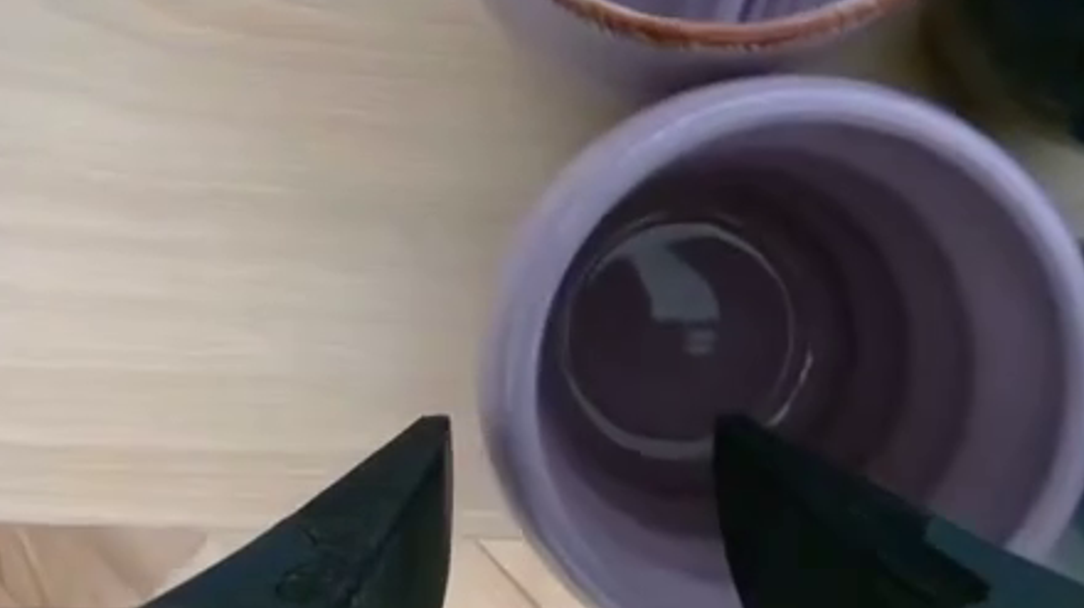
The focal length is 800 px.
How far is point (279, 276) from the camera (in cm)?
21.9
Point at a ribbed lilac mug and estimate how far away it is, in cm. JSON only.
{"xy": [799, 264], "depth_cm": 17.0}
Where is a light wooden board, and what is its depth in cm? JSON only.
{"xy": [158, 134], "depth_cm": 21.8}
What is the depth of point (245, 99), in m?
0.217
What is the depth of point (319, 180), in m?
0.217
